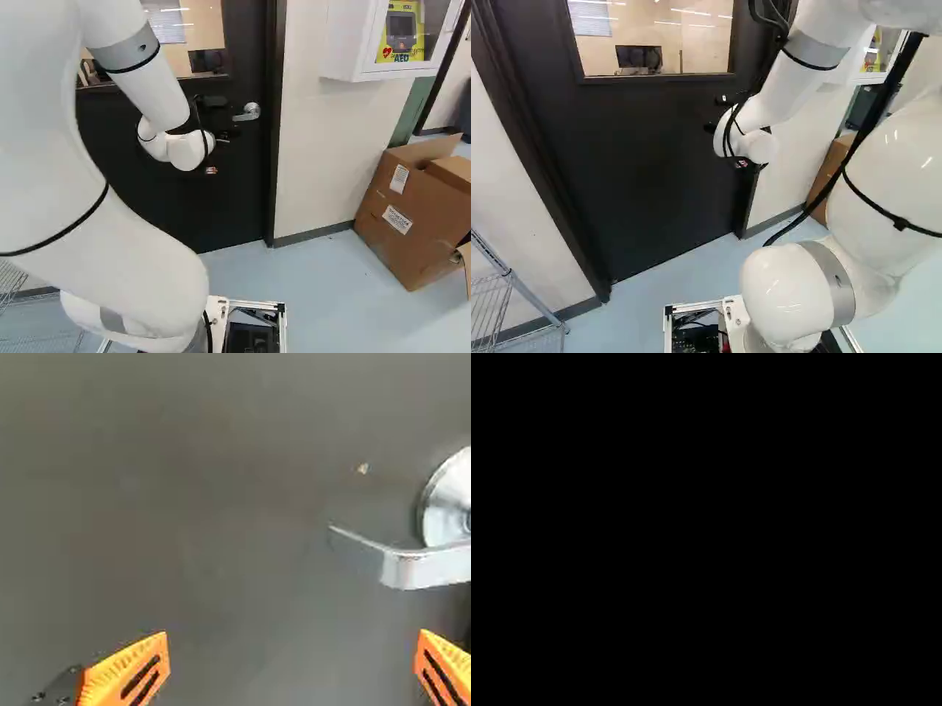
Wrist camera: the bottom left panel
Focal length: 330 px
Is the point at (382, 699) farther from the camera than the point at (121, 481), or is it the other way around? the point at (382, 699)
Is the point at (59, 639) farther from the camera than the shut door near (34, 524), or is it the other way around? the point at (59, 639)
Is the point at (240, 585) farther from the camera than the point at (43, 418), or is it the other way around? the point at (240, 585)
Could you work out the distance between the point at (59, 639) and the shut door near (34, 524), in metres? roughly 0.077 metres
